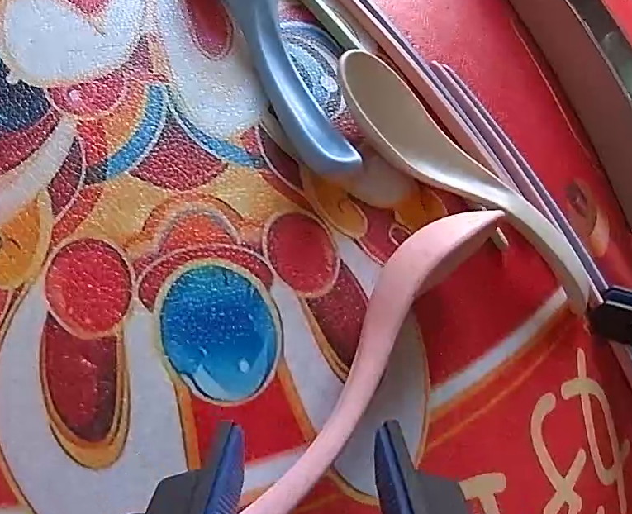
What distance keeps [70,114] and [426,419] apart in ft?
0.488

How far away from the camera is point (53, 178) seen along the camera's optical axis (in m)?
0.131

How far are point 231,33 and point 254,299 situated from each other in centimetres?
10.6

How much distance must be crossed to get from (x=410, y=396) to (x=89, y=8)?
0.583 feet

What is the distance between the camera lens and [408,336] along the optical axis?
0.164 metres

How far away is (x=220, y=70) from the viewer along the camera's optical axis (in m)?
0.173

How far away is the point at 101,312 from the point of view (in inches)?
4.89

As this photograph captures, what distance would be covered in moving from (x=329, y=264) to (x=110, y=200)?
0.070 metres

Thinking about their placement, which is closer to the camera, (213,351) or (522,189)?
(213,351)

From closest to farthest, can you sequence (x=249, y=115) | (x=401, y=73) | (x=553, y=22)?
(x=249, y=115) < (x=401, y=73) < (x=553, y=22)

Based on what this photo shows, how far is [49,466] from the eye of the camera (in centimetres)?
10.4

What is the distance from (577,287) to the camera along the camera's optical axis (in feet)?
0.635

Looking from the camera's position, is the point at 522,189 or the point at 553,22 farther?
the point at 553,22

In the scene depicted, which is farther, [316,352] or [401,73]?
[401,73]

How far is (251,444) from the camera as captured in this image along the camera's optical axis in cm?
12.9

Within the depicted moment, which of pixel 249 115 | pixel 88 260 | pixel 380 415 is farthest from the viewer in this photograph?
pixel 249 115

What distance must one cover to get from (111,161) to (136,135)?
0.013 metres

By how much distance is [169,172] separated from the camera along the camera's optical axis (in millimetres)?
149

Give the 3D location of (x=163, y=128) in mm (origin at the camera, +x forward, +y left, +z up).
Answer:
(153, 48, 41)

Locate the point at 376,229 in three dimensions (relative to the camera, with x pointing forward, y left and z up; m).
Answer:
(0.175, -0.021, 0.010)

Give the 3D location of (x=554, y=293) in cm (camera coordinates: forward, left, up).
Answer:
(20.9, -10.6, -1.5)

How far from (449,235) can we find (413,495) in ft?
0.301

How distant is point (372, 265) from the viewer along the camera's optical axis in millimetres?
168
